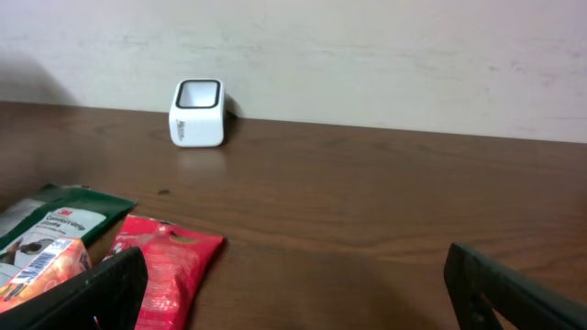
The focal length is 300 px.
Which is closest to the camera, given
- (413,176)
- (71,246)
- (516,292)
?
(516,292)

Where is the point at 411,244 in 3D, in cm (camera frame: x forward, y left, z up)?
(32.9, -13.4, -8.9)

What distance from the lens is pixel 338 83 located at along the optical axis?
1.863 feet

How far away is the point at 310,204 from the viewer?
38.5 centimetres

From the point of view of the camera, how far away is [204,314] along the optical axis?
254 millimetres

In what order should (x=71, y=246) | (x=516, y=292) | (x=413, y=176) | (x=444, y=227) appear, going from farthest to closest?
(x=413, y=176), (x=444, y=227), (x=71, y=246), (x=516, y=292)

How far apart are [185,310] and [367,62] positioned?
0.48 meters

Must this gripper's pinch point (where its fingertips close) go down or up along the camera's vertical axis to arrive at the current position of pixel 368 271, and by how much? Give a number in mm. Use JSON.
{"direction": "down", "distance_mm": 73}

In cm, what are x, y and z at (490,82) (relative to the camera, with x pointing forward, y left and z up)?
(53.0, -35.9, 14.5)

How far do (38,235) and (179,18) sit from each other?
0.42m

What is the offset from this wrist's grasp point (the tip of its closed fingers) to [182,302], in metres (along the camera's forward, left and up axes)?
(0.142, 0.087, -0.077)

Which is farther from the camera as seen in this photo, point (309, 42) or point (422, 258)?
point (309, 42)

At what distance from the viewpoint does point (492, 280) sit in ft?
0.24

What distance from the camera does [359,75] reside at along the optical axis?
556mm

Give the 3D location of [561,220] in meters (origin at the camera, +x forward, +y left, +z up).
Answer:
(0.367, -0.338, -0.071)

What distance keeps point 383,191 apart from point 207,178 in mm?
252

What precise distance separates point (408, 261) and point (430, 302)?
0.05 metres

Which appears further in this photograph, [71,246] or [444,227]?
[444,227]

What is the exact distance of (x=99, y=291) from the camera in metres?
0.07

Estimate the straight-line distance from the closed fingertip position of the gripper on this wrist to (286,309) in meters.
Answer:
0.19

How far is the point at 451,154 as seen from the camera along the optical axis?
0.51 m

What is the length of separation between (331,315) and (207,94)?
1.352ft

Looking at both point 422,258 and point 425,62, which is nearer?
point 422,258

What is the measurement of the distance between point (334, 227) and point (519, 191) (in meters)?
0.29

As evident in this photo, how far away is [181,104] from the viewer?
0.51m

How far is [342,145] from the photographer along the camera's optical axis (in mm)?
531

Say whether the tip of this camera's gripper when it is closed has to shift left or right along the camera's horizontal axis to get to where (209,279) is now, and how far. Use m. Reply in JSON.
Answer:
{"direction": "left", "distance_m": 0.078}
